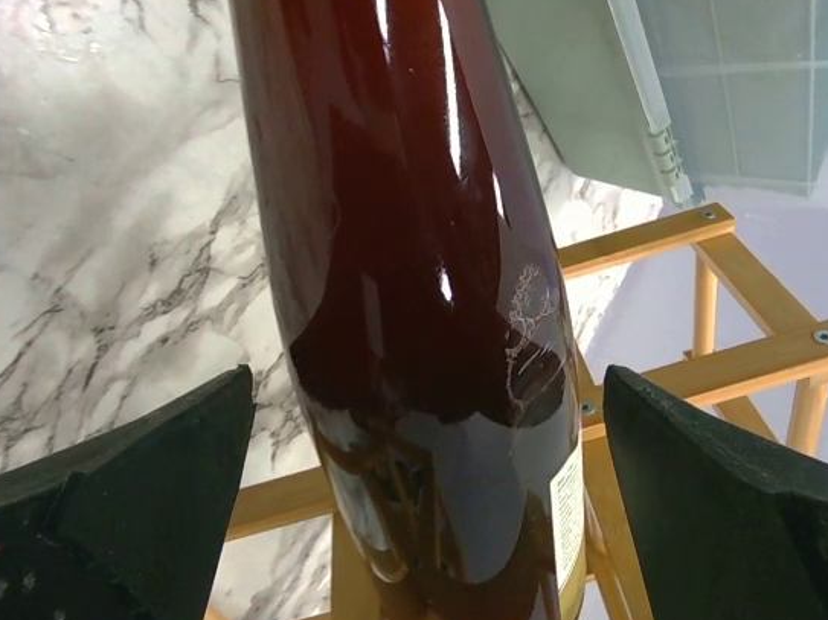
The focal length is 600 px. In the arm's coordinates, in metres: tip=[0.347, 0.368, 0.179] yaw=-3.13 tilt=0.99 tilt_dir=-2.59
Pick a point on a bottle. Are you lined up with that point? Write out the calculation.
Bottle: pixel (418, 288)
Going straight down, the gripper lands at: (425, 382)
Offset right in the image ≈ -0.018 m
Offset up in the image ≈ 0.034 m
Image right, in the arm's axes = (cos(yaw), sin(yaw)) = (cos(-3.13), sin(-3.13)) = (-1.000, -0.012)
Image up, in the arm's axes = (-sin(yaw), cos(yaw)) = (0.012, -1.000)
Move = offset right · image right + offset up · image up = -0.018 · (-1.000, -0.012) + 0.034 · (0.012, -1.000) = (0.018, -0.034) m
New position = tip + move = (0.347, 0.368) + (0.018, -0.034) = (0.365, 0.334) m
Distance to move = √(0.018² + (-0.034)²) = 0.038 m
Lined up (within 0.02 m)? 0.038 ≥ 0.02, so no
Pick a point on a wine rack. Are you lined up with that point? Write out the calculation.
Wine rack: pixel (804, 352)
Going straight down, the gripper lands at: (425, 382)
Offset right in the image ≈ 0.174 m
Offset up in the image ≈ -0.048 m, after correcting for the viewing angle (in raw pixels, the point is above the landing spot)
Image right, in the arm's axes = (cos(yaw), sin(yaw)) = (cos(-3.13), sin(-3.13)) = (-1.000, -0.012)
Image up, in the arm's axes = (-sin(yaw), cos(yaw)) = (0.012, -1.000)
Move = offset right · image right + offset up · image up = 0.174 · (-1.000, -0.012) + (-0.048) · (0.012, -1.000) = (-0.175, 0.046) m
New position = tip + move = (0.347, 0.368) + (-0.175, 0.046) = (0.172, 0.414) m
Distance to move = √((-0.175)² + 0.046²) = 0.181 m
Lined up (within 0.02 m)? 0.181 ≥ 0.02, so no
